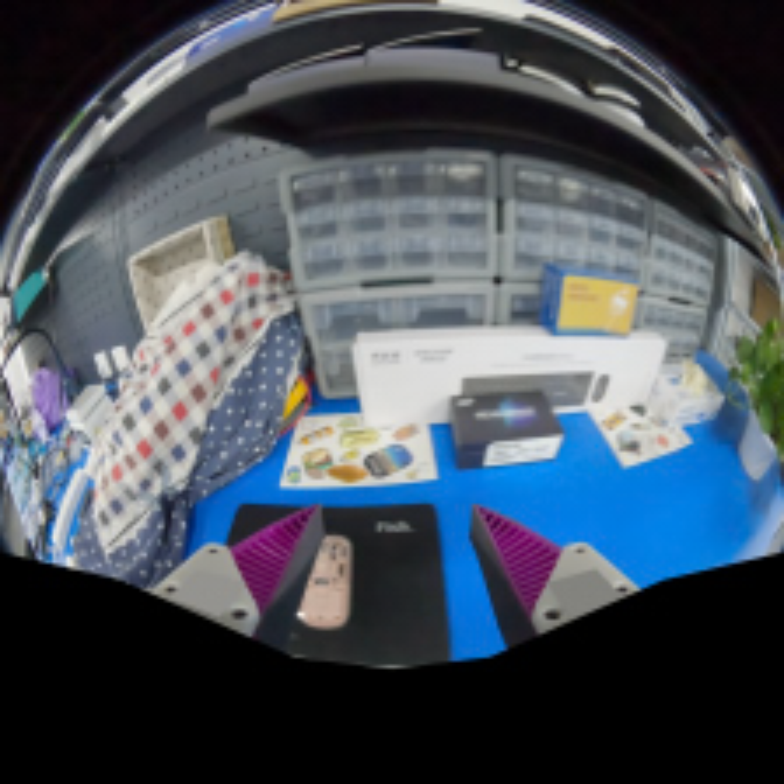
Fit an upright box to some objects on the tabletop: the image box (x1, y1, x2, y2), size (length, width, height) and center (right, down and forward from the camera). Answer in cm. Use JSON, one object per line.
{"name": "small black box", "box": [452, 392, 564, 469], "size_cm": [14.9, 8.5, 5.6], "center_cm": [15.1, 5.6, 40.0]}

